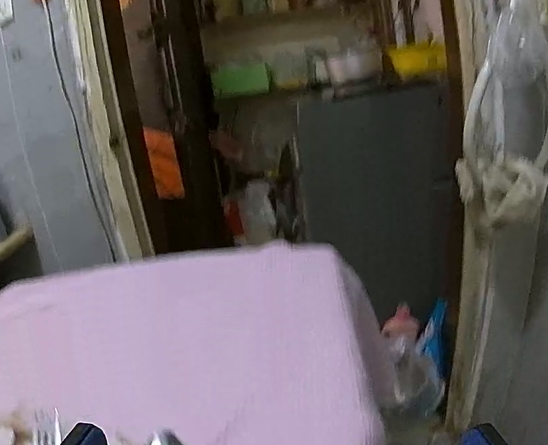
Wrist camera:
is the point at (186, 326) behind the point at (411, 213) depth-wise No.
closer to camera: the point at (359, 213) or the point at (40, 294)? point at (40, 294)
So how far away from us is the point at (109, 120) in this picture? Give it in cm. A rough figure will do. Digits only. 76
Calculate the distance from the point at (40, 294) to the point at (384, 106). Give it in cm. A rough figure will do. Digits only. 92
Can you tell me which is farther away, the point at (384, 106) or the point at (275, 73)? point at (275, 73)
